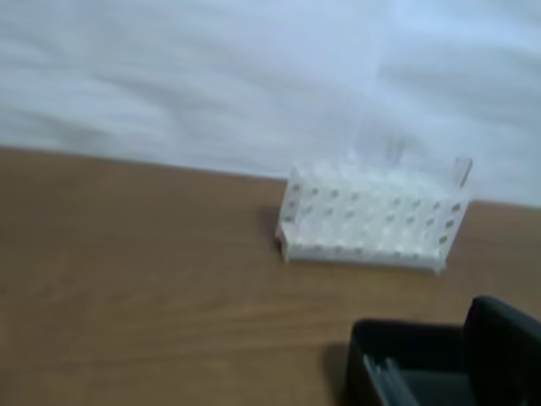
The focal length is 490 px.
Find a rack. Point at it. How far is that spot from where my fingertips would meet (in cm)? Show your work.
Where the fingertips would meet: at (220, 326), depth ≈ 9.7 cm
Rack: at (373, 218), depth ≈ 49.2 cm
Forward = object depth − fingertip depth = 49.2 − 9.7 = 39.5 cm
Right of the fingertips ≈ 15.3 cm
Down from the fingertips ≈ 3.8 cm
Distance = √(forward² + right² + down²) = √(39.5² + 15.3² + 3.8²) = 42.5 cm
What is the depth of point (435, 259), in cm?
51.8
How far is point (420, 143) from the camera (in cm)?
68.3
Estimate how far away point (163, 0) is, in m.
0.577
